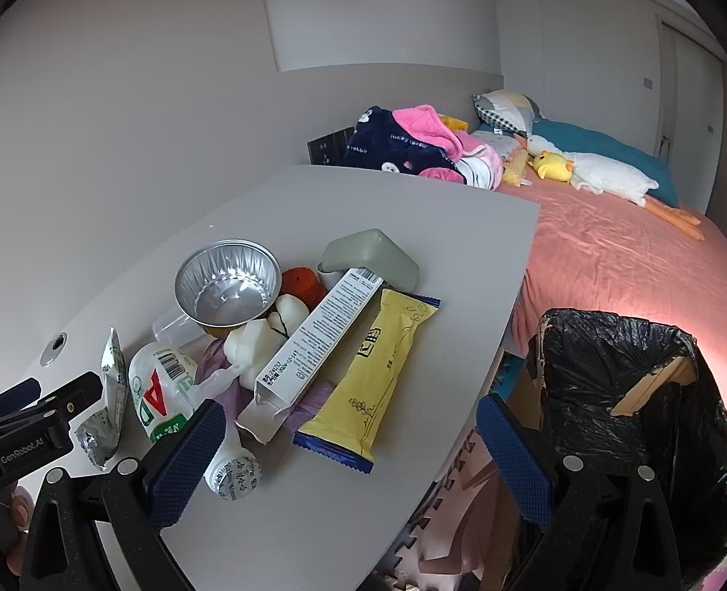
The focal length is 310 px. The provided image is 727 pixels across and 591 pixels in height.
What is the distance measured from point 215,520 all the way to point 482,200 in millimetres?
470

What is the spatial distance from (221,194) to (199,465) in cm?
53.2

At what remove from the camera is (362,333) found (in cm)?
24.5

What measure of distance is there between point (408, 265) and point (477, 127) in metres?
1.884

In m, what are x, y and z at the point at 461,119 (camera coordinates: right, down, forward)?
(0.530, -0.951, 1.391)

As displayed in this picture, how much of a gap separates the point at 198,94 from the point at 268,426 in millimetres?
517

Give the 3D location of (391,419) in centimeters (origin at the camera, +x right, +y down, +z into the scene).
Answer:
(1.8, 8.0, 18.6)

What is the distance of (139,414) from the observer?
0.163 meters

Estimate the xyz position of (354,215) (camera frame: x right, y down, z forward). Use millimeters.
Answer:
(-11, -107, 399)

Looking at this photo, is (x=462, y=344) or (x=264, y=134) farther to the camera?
(x=264, y=134)

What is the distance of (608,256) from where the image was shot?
2.480 ft

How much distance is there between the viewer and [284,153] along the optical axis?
23.17 inches

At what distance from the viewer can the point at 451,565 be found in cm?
34.4

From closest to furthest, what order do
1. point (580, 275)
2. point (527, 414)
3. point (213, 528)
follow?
1. point (213, 528)
2. point (527, 414)
3. point (580, 275)

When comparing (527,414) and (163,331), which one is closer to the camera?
(163,331)

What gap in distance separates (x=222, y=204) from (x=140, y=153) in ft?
0.632

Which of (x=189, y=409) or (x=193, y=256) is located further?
(x=193, y=256)

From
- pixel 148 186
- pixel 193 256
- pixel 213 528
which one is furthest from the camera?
pixel 148 186

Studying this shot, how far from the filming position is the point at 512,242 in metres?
0.323

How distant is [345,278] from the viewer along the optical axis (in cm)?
24.2

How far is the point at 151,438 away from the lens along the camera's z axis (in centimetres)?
14.8

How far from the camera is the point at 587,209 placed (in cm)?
98.3

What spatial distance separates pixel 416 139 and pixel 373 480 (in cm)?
65.6
